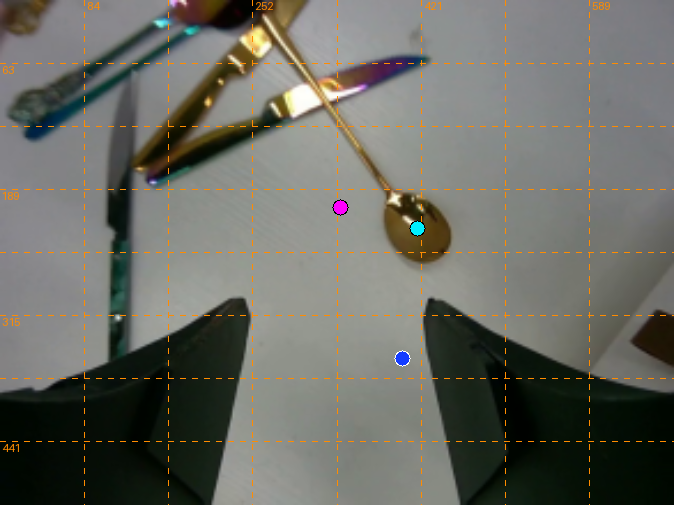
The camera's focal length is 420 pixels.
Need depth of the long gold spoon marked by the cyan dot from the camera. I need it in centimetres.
27.9 centimeters
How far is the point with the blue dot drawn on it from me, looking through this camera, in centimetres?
30.7 centimeters
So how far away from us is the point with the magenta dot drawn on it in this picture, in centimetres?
29.8 centimeters
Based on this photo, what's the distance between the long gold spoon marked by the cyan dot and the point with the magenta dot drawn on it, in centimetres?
5.7 centimeters
